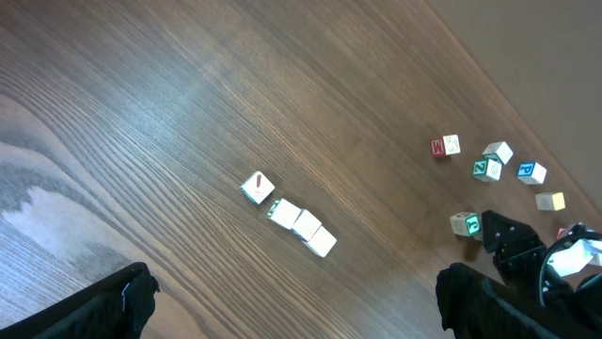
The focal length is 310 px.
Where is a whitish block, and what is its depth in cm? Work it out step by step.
Position in the image: (283, 215)
Endpoints: (272, 206), (295, 220)
Size in pixels = sqrt((295 - 272)^2 + (220 - 206)^2) = 27 px
Real size: about 3.5 cm
Depth = focal length * real size / size in pixels = 310 * 3.5 / 27 = 40.2 cm
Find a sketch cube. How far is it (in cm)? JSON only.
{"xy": [487, 168], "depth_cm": 50.7}
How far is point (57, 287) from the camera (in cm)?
33.4
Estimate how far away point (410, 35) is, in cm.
51.4
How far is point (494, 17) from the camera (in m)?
0.580
